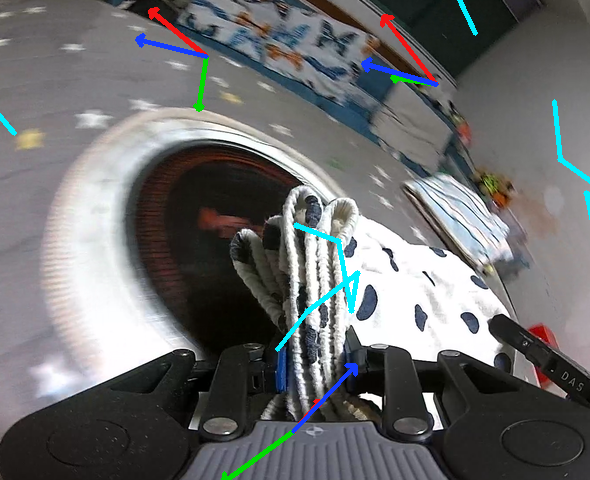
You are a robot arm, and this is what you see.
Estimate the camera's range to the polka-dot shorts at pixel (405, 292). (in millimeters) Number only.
217

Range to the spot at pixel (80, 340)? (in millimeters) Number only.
131

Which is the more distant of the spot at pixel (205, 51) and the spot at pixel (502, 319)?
spot at pixel (205, 51)

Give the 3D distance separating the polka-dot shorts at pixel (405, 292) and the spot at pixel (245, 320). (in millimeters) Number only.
111

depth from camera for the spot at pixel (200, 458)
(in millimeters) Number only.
52

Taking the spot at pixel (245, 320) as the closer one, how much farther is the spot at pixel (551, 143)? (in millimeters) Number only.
1495

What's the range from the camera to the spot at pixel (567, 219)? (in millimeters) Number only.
1498

